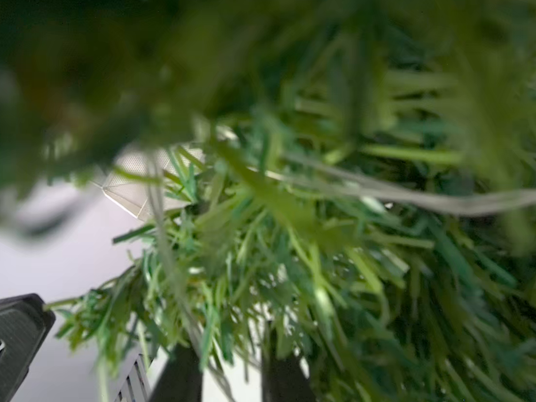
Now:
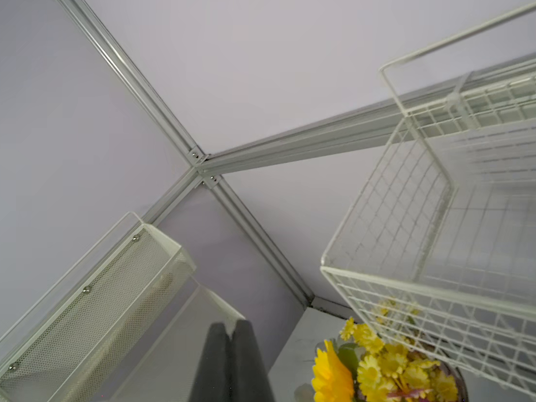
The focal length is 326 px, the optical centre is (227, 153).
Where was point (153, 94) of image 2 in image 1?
out of view
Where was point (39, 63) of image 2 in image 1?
out of view
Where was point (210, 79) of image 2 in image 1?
out of view
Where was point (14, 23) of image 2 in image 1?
out of view
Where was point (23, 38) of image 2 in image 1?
out of view
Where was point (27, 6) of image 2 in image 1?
out of view
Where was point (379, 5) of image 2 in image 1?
out of view
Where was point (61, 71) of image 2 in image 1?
out of view
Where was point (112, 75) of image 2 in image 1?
out of view
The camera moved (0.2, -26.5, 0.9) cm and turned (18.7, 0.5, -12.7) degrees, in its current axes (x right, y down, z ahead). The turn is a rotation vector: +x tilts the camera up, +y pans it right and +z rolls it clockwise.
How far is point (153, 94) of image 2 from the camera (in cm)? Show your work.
Same point in image 1: out of view, so can't triangulate
Depth ≈ 67.3 cm
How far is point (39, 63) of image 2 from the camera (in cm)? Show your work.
Same point in image 1: out of view, so can't triangulate
Depth ≈ 60.5 cm
